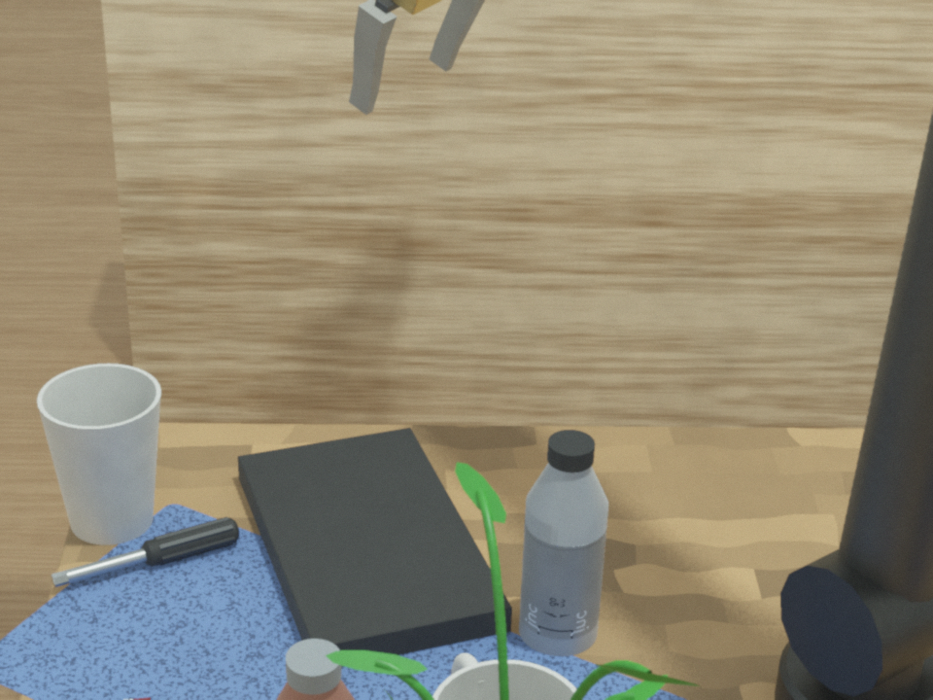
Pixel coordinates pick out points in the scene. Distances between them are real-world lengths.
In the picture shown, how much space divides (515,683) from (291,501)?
11.47 inches

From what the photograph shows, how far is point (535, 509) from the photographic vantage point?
108.1 centimetres

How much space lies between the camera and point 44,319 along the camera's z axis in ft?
9.274

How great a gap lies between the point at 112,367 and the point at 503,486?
30.9 cm

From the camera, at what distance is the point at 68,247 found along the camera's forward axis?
3.052 meters

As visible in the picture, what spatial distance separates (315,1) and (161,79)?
151mm

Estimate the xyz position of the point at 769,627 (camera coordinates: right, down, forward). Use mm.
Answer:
(209, 191, 1159)

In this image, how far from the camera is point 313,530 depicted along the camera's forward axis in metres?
1.202

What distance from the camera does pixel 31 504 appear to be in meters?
2.380

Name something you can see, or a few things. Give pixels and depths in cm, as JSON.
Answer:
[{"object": "cup", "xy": [107, 455], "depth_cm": 116.7}, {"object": "box", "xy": [369, 544], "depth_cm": 118.9}]

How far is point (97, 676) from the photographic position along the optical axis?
1.098 meters

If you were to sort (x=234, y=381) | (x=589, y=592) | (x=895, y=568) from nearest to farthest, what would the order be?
(x=895, y=568) → (x=589, y=592) → (x=234, y=381)

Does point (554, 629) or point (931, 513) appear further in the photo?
point (554, 629)

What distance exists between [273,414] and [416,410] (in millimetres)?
138

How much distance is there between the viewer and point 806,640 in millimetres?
1040

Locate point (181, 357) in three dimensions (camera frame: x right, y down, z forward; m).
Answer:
(-0.269, 0.007, 1.582)

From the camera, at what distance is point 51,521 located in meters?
2.346

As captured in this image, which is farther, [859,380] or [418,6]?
[859,380]
